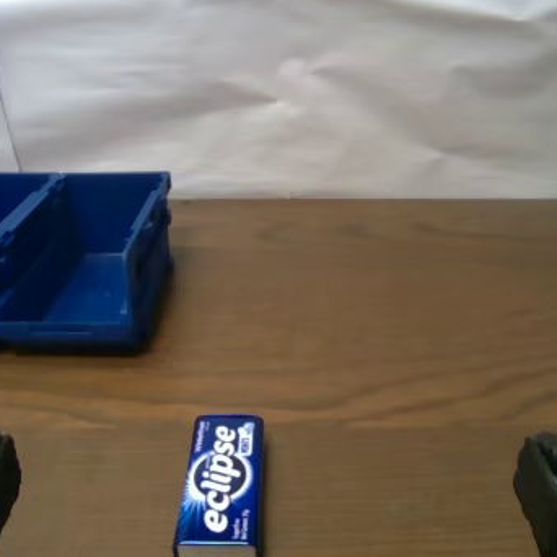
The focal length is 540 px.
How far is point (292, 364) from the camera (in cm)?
37.3
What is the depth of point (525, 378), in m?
0.36
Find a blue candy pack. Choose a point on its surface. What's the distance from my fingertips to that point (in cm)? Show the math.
Where the fingertips would meet: at (275, 433), depth ≈ 9.9 cm
Blue candy pack: at (220, 513), depth ≈ 24.5 cm
Forward = object depth − fingertip depth = 24.5 − 9.9 = 14.6 cm
Right of the fingertips ≈ -2.5 cm
Down from the fingertips ≈ 8.2 cm
Straight-line distance = √(forward² + right² + down²) = √(14.6² + (-2.5)² + 8.2²) = 16.9 cm
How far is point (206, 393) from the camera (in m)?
0.35
